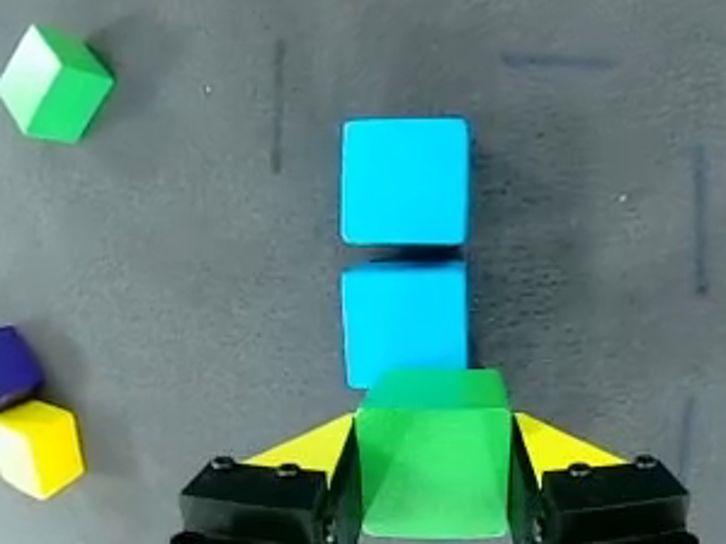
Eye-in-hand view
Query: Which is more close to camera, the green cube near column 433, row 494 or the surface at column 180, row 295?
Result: The green cube near column 433, row 494.
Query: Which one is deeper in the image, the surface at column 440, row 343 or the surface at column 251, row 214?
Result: The surface at column 251, row 214.
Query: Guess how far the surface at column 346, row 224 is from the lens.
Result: 12.3cm.
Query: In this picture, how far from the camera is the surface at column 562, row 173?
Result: 13.7cm.
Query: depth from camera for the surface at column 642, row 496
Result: 6.6cm.
